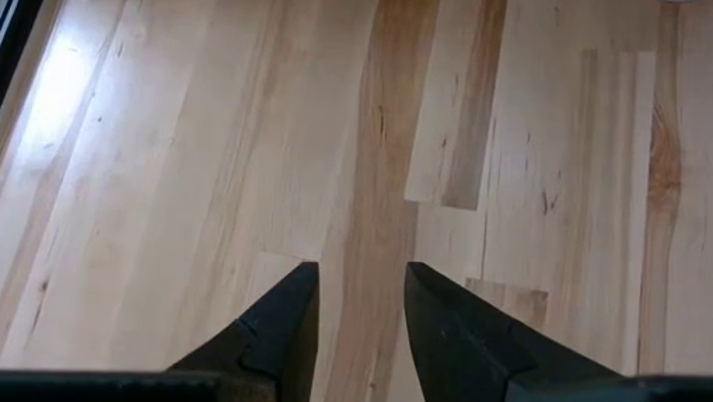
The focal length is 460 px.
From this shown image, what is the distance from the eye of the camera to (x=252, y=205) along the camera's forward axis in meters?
0.30

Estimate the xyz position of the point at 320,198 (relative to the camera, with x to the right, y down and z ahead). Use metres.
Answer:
(-0.024, -0.002, 0.295)

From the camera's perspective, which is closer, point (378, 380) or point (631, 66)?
point (378, 380)

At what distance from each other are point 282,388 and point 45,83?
425 mm

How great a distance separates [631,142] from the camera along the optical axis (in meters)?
0.27

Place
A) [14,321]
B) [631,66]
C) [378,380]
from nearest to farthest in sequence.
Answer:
[378,380], [631,66], [14,321]

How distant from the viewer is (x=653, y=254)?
0.25m

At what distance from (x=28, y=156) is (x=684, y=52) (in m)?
0.47

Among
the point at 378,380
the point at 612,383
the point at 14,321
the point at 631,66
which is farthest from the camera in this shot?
the point at 14,321

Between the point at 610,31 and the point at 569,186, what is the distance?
4.10 inches

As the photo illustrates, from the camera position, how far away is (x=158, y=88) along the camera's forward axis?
1.135 feet

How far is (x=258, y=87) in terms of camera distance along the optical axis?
32.8cm

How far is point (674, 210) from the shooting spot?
25.4 cm

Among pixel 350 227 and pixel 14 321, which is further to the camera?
pixel 14 321

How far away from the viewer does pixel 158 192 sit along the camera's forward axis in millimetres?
320

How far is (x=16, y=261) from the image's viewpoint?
1.077 ft

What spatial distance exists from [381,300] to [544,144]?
13.4 centimetres

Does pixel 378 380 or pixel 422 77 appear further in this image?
pixel 422 77

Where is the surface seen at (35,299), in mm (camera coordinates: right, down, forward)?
(-237, 72, 316)

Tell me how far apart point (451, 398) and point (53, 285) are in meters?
0.34

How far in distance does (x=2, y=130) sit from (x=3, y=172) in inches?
1.61

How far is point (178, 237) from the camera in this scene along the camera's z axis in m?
0.31

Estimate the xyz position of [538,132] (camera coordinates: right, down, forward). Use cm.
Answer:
(10.9, -4.1, 28.0)
